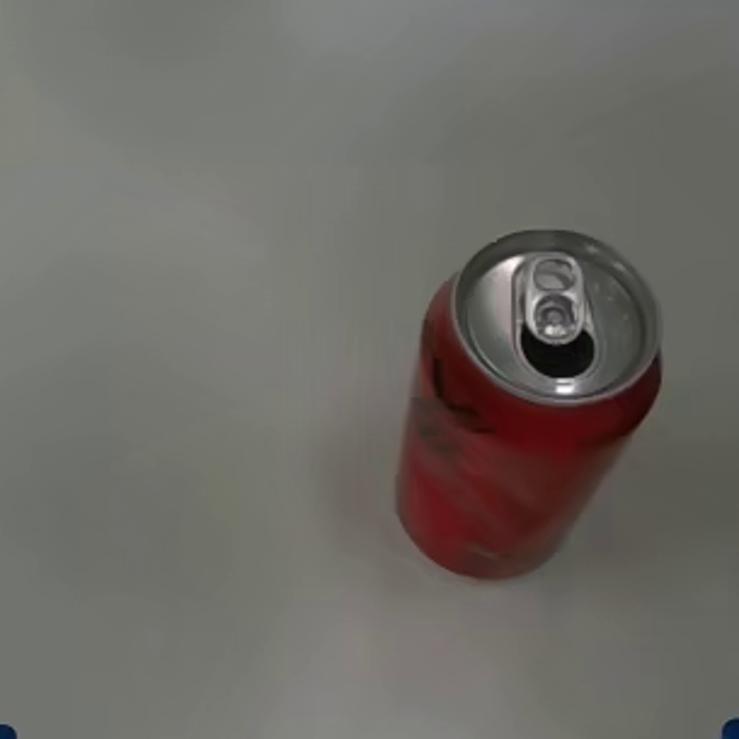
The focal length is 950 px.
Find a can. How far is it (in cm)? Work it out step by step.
Location: (524, 381)
Opposite edges: (422, 337), (611, 463)
Span in pixels = sqrt((611 - 422)^2 + (463 - 337)^2) = 227 px
Real span: about 6.2 cm
Distance = focal length * real span / span in pixels = 950 * 6.2 / 227 = 25.9 cm
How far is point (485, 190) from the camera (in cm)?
42.4
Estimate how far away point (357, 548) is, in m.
0.347
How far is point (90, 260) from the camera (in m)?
0.396
